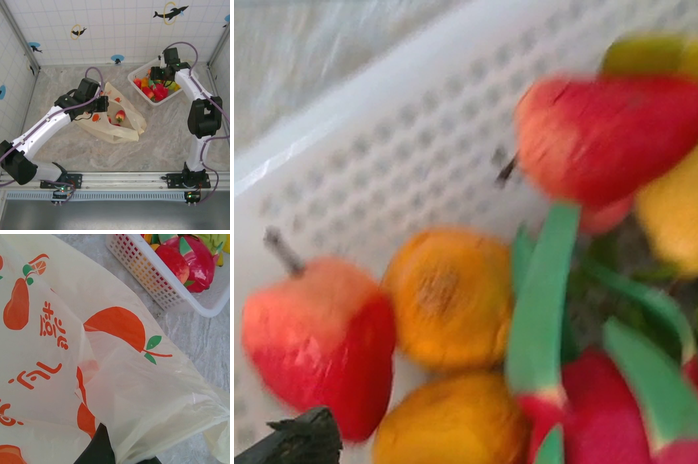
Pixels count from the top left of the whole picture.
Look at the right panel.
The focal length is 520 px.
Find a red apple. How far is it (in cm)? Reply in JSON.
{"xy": [323, 347], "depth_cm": 17.7}
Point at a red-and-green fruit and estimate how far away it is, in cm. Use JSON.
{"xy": [660, 455], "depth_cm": 14.9}
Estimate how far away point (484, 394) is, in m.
0.199
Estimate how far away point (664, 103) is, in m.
0.174
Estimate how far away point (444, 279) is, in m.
0.178
